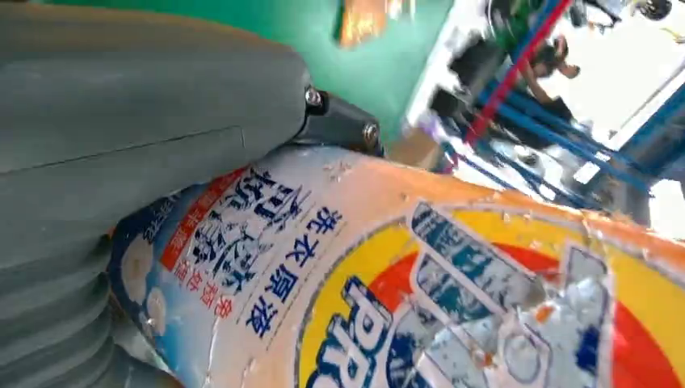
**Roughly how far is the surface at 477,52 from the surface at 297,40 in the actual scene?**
81.7 cm

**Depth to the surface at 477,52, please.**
105.3 cm

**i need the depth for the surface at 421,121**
109.4 cm

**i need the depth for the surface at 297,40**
42.4 cm

